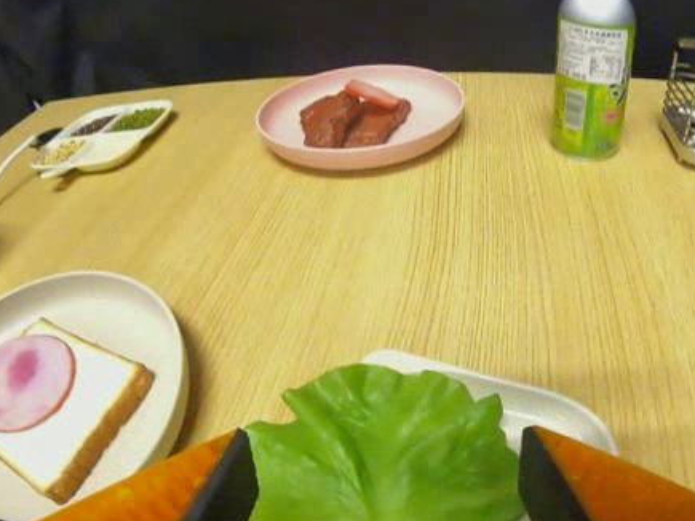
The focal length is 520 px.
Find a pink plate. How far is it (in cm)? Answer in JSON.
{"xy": [409, 82], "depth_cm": 53.5}
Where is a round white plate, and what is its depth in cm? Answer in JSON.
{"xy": [96, 306], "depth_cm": 30.2}
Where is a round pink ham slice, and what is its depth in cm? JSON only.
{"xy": [26, 369], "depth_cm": 23.1}
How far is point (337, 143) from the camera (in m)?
0.428
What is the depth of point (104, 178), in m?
0.474
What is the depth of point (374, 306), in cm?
30.2
